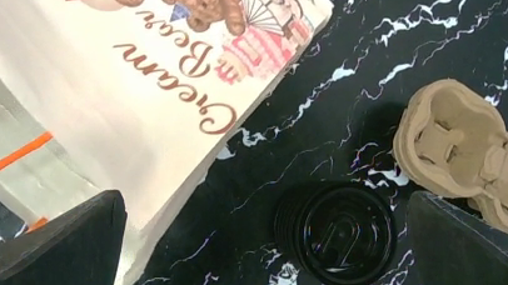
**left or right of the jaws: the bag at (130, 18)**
left

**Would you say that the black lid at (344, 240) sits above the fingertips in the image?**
no

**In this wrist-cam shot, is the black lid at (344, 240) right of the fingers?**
yes

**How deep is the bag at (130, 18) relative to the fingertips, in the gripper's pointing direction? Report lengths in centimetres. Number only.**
16

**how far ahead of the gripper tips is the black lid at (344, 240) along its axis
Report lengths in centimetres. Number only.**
12

